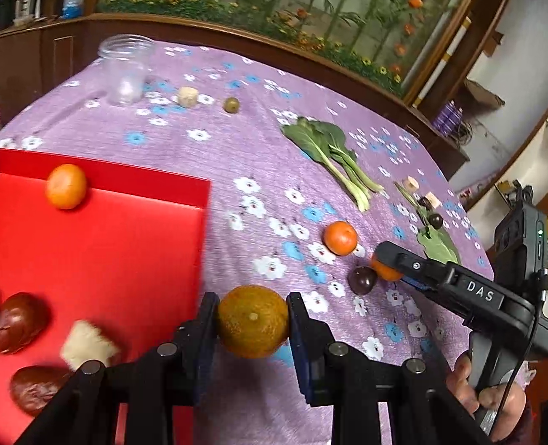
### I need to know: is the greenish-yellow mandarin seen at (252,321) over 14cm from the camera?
No.

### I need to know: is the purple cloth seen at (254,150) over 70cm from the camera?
No.

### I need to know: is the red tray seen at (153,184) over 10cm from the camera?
Yes.

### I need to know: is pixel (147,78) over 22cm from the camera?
Yes.

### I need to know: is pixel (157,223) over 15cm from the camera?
Yes.

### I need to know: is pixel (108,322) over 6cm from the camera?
Yes.

